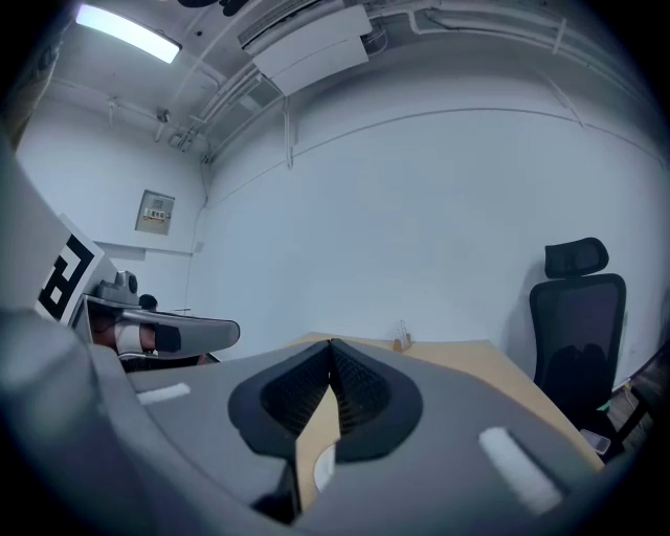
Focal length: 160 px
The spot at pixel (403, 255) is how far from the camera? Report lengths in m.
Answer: 0.715 m
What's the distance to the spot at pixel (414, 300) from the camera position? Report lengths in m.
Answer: 0.676 m
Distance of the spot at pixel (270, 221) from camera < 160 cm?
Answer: Yep
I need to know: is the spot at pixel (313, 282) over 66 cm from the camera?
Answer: Yep
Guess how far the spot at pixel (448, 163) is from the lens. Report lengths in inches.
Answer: 24.8 in
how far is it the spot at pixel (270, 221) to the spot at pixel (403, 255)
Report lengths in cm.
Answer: 95.5 cm
